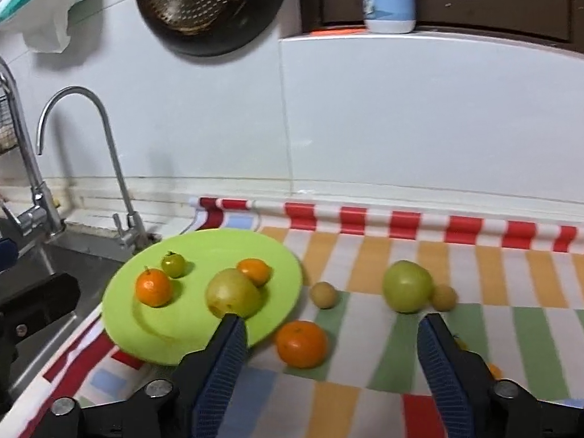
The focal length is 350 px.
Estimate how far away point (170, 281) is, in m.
0.337
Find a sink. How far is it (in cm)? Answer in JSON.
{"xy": [88, 250], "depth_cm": 47.7}
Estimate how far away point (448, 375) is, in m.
0.085
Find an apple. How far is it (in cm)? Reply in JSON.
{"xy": [407, 285], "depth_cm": 30.6}
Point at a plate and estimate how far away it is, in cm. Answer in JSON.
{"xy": [156, 335], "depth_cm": 28.9}
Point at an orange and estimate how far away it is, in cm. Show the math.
Location: (303, 344)
Edge pixels: (274, 342), (328, 347)
Span in the image = √((328 - 274)² + (347 - 342)²) = 54 px
Real span ≈ 4.3 cm
Distance = focal length · real span / span in the image = 350 · 4.3 / 54 = 27.9 cm
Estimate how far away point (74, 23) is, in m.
0.396
